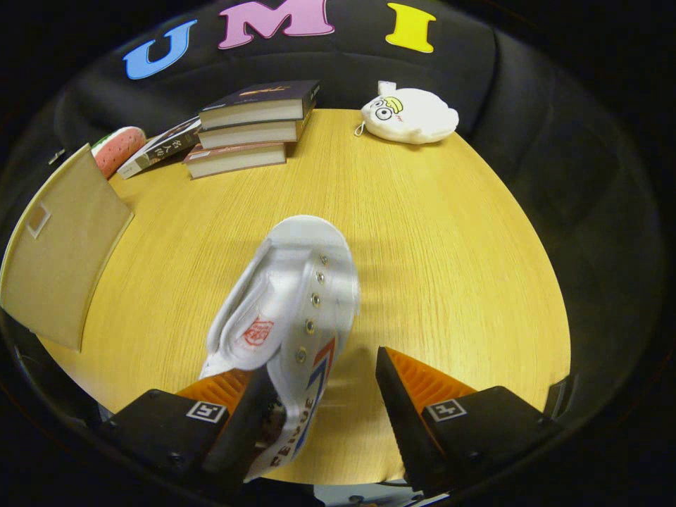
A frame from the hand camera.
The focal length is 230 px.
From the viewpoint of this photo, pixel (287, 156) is thirty-five centimetres away.
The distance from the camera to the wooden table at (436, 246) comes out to twenty-four centimetres.
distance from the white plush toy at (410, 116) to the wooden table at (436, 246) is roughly twenty-nine centimetres
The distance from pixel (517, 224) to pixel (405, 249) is twenty centimetres.
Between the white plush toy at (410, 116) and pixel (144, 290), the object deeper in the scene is the white plush toy at (410, 116).
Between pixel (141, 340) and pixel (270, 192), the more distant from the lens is pixel (270, 192).
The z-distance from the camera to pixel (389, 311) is nineteen centimetres.
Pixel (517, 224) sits twenty-six centimetres from the camera.
